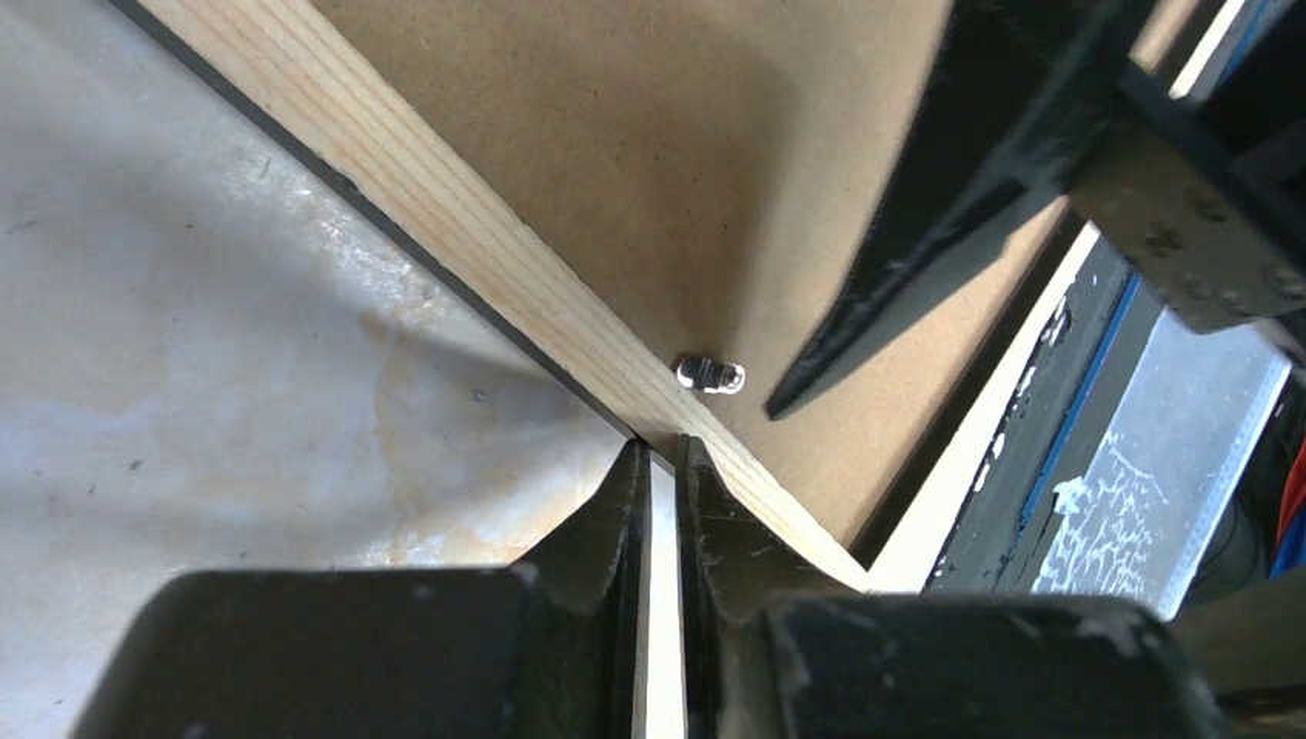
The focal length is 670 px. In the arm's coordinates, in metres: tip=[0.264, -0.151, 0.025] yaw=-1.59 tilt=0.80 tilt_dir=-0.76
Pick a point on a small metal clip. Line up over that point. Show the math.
Small metal clip: pixel (710, 374)
Spot straight below the gripper: (664, 455)
Error right in the picture ~ 0.019 m
Error up in the picture ~ 0.014 m
Picture right, in the arm's axes = (cos(yaw), sin(yaw)) = (cos(-1.59), sin(-1.59)) = (-0.019, -1.000)
Picture up, in the arm's axes = (-sin(yaw), cos(yaw)) = (1.000, -0.019)
Move = error right * picture right + error up * picture up = 0.019 * (-0.019, -1.000) + 0.014 * (1.000, -0.019) = (0.014, -0.019) m
Target = tip + move = (0.264, -0.151) + (0.014, -0.019) = (0.278, -0.170) m
Distance to move = sqrt(0.014**2 + (-0.019)**2) = 0.024 m
Lined up before moving (within 0.02 m)? 0.024 >= 0.02, so no
